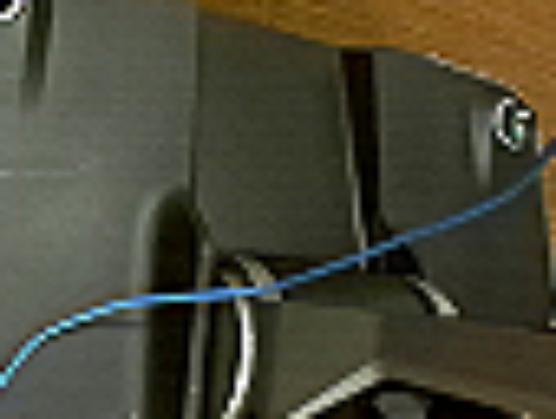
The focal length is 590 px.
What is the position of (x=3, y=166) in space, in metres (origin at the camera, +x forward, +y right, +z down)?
(0.399, -0.193, -0.030)

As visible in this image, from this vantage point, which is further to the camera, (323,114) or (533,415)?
(323,114)

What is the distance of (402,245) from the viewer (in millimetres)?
570

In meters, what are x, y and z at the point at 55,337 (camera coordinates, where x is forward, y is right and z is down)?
(0.391, -0.150, 0.086)

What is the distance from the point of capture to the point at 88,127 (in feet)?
1.42

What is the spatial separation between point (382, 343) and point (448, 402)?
0.131ft

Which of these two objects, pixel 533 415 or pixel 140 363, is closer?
pixel 533 415

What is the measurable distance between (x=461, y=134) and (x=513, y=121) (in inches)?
2.85

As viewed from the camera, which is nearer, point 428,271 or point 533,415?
point 533,415

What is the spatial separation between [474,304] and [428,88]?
0.729 ft

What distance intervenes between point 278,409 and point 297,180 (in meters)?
0.26

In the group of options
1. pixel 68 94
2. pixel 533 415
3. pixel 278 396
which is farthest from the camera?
pixel 68 94

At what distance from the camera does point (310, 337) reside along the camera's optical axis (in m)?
0.35

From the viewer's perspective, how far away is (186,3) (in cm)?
49.4

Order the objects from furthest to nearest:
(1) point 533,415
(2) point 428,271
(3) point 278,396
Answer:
1. (2) point 428,271
2. (3) point 278,396
3. (1) point 533,415

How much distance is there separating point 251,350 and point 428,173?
1.024 ft

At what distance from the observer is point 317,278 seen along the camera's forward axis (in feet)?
1.36

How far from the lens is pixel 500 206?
65.6 centimetres

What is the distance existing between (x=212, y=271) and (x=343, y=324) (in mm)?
116

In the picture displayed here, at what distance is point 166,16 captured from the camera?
483mm

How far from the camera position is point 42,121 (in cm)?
41.8

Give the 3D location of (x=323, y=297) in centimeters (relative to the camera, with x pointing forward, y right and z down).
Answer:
(40.2, 2.9, 5.8)

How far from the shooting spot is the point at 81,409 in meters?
0.39
